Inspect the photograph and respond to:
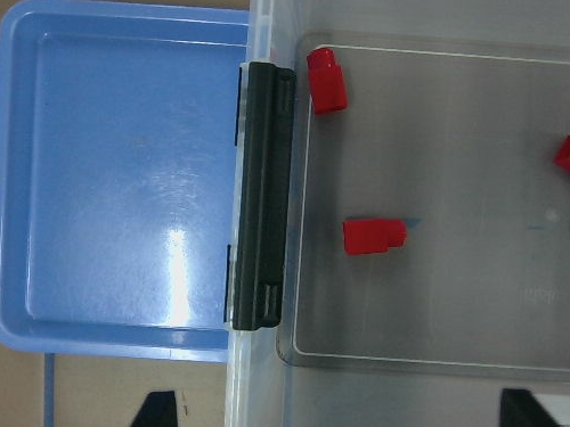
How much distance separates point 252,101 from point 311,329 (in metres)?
0.264

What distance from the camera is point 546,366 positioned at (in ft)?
1.703

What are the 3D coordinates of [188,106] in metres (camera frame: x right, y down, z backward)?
(-0.096, -0.107, -0.527)

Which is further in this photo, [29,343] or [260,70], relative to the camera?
[29,343]

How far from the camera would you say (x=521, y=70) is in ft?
1.665

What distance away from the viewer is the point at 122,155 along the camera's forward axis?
531 millimetres

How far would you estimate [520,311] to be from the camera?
51.8 cm

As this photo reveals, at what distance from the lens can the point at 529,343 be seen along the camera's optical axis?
0.519 metres

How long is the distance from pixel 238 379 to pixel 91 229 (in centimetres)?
25.5

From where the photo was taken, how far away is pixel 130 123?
1.737ft

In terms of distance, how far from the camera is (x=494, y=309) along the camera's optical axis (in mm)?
519

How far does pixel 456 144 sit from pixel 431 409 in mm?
265

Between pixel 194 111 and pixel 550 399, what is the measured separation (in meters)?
0.455

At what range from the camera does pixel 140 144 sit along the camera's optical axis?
53.0 centimetres

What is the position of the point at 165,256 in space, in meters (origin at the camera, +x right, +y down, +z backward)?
(-0.119, 0.043, -0.533)

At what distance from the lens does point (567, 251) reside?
1.686ft

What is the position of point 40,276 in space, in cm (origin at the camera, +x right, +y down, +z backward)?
(-24.5, 6.3, -53.8)

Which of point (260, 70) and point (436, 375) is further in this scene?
point (436, 375)

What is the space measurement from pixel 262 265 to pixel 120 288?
237 millimetres

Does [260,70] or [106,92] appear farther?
[106,92]

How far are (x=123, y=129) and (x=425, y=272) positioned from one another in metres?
0.333
